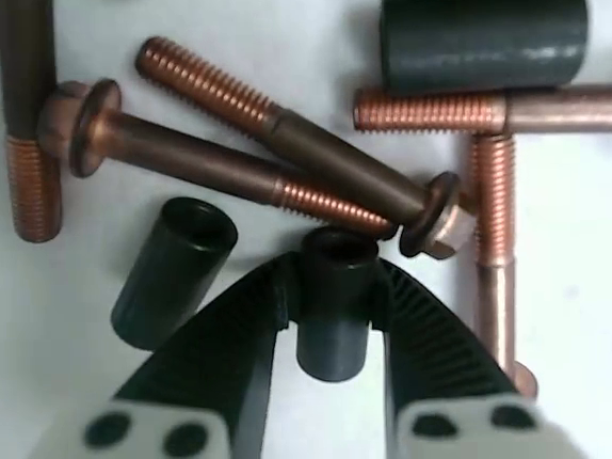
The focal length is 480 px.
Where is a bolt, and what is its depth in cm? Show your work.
Position in the image: (437, 212)
Edge pixels: (194, 104), (470, 233)
Size in pixels = sqrt((470 - 194)**2 + (233 - 104)**2) = 305 px
Actual size ~ 5.9 cm
Distance = focal length * actual size / size in pixels = 480 * 5.9 / 305 = 9.3 cm
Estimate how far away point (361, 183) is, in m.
0.094
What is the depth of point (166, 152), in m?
0.092
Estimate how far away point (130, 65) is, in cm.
9.5
